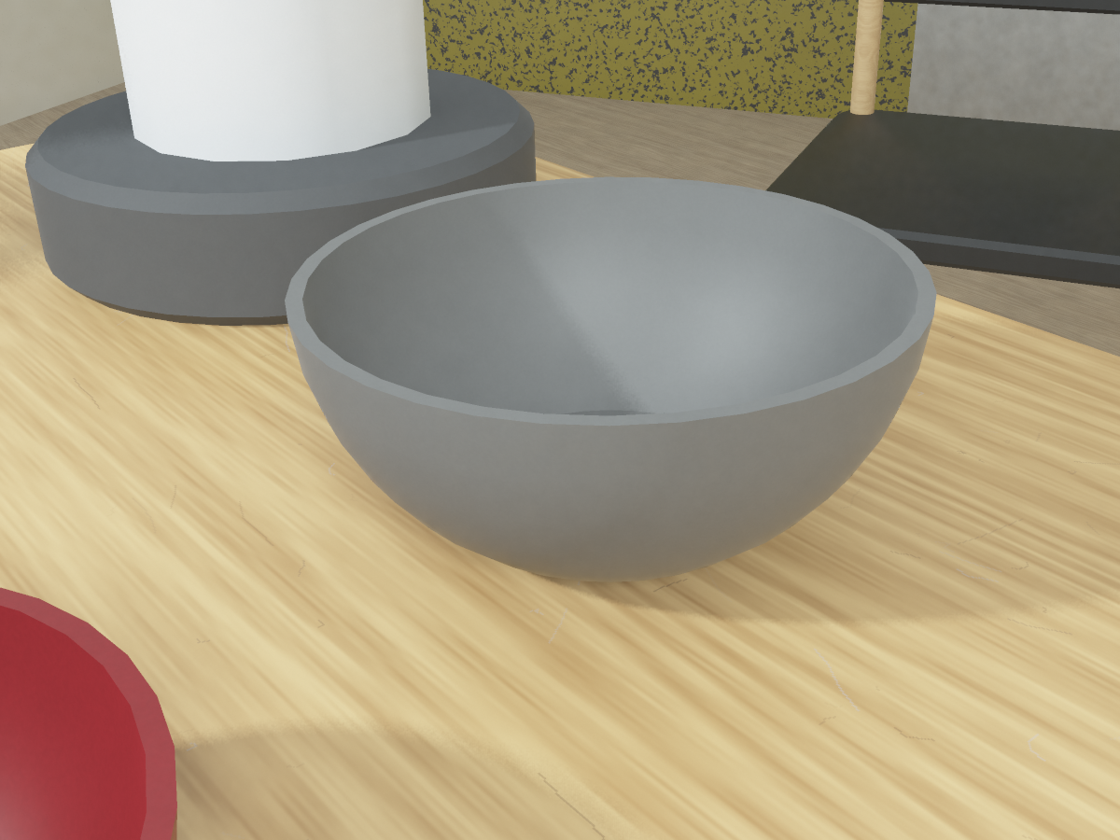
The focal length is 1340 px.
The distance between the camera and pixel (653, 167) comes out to 294.5 centimeters.
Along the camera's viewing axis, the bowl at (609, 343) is 28.9 centimeters out.
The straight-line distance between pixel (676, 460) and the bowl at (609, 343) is 10.0 centimeters.
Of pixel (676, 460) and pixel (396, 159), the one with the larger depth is pixel (396, 159).
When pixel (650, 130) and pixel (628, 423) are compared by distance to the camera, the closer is pixel (628, 423).
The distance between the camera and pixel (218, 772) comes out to 19.7 centimeters.
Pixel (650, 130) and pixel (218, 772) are 311.1 centimeters apart.
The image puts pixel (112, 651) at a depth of 15.7 centimeters.
